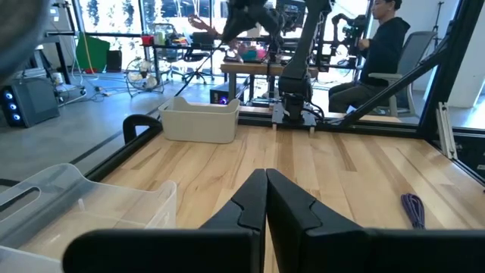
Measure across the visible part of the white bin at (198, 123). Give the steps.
Physical size: about 18.4 cm
Edge pixels: (162, 118), (237, 121)
Apparent size = sqrt((237 - 162)^2 + (121 - 118)^2) = 75 px
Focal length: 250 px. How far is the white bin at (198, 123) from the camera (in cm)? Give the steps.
Depth = focal length * physical size / apparent size = 250 * 18.4 / 75 = 61.3 cm
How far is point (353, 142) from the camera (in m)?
0.65
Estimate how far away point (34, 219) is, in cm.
32.8
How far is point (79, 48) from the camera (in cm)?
355.6
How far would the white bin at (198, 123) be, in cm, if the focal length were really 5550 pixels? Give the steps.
Depth = focal length * physical size / apparent size = 5550 * 18.4 / 75 = 1361.6 cm
